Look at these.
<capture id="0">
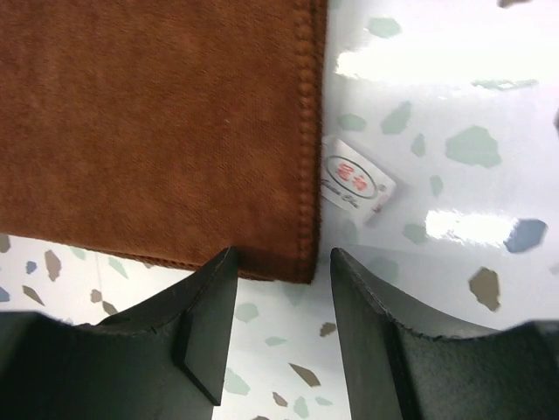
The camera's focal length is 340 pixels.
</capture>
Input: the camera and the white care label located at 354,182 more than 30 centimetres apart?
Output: No.
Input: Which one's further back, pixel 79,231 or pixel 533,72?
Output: Pixel 79,231.
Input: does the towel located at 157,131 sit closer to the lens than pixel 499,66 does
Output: No.
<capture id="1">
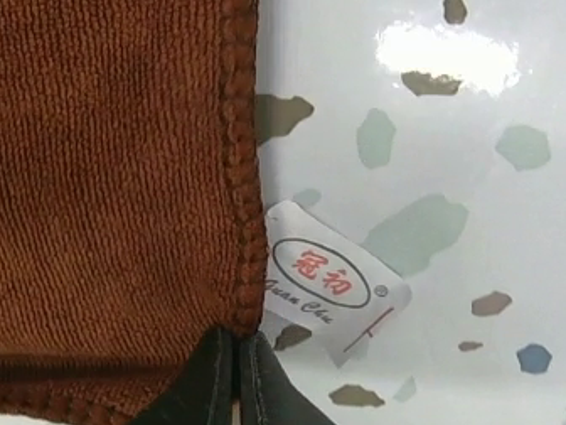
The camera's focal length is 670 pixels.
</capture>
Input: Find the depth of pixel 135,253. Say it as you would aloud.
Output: Thirteen centimetres.
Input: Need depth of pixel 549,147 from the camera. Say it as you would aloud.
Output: Thirteen centimetres.
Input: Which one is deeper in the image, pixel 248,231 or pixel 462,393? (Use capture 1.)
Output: Pixel 462,393.
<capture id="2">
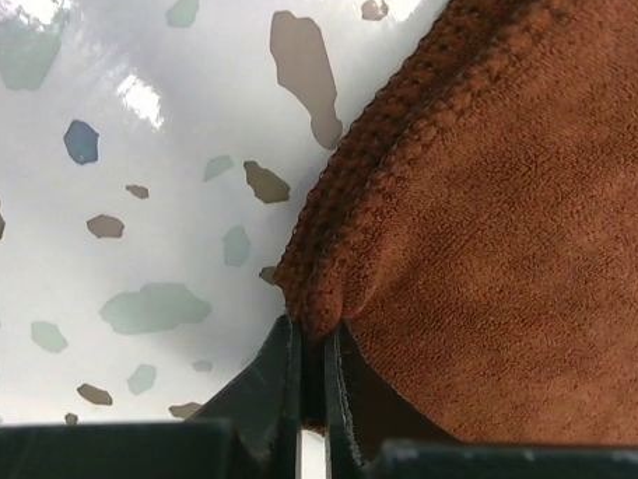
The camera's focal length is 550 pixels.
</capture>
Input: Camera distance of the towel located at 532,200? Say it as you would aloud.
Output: Thirteen centimetres.
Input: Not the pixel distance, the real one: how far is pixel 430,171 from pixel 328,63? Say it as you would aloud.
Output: Three centimetres.
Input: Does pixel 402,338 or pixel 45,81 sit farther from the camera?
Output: Pixel 402,338.
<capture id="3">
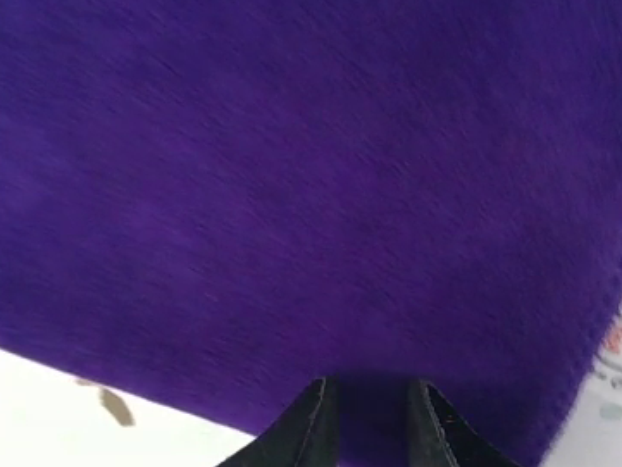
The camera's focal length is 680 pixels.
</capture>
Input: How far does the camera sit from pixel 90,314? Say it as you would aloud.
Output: Eighteen centimetres.
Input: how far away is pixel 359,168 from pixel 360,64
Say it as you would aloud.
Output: Two centimetres.
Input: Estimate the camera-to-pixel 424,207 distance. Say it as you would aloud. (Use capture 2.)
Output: Thirteen centimetres.
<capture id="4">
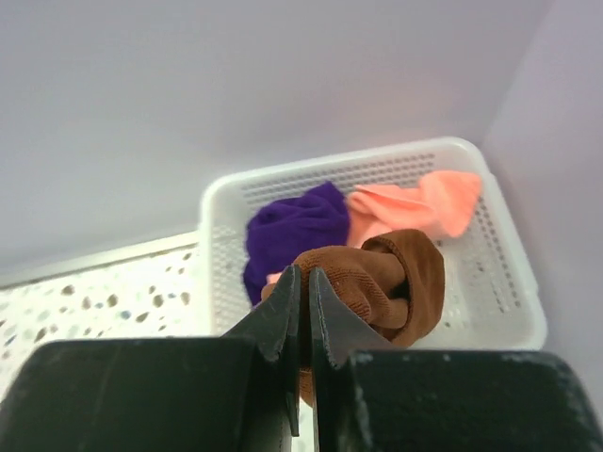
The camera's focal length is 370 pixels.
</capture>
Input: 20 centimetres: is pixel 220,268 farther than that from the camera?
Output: Yes.
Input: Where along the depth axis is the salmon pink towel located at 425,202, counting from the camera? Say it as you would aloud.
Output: Forty-four centimetres.
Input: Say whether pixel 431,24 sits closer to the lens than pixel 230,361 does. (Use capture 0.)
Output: Yes.
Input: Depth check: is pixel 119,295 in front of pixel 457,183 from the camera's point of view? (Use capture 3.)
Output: No.
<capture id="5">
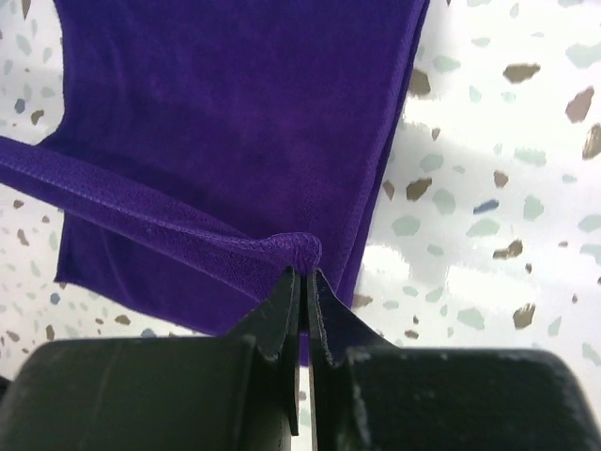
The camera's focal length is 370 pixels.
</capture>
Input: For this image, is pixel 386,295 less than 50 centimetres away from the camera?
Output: Yes.
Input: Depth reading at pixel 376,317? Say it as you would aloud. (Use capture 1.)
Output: Fifteen centimetres.
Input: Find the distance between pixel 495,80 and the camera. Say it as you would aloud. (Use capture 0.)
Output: Twelve centimetres.
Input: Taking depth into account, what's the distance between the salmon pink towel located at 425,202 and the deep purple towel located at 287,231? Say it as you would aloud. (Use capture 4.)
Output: Seventeen centimetres.
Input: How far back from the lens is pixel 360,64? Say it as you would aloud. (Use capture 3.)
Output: Fourteen centimetres.
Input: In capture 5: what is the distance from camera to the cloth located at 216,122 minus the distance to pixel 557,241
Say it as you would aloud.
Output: Four centimetres.
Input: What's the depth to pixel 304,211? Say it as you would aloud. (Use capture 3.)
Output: Fifteen centimetres.
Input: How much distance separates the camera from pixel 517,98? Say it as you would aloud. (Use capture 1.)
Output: Twelve centimetres.
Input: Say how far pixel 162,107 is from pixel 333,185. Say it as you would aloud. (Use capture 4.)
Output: Twenty-one centimetres.
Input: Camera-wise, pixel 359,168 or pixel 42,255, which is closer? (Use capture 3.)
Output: Pixel 359,168.
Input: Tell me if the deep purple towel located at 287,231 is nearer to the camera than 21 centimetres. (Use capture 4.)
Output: No.
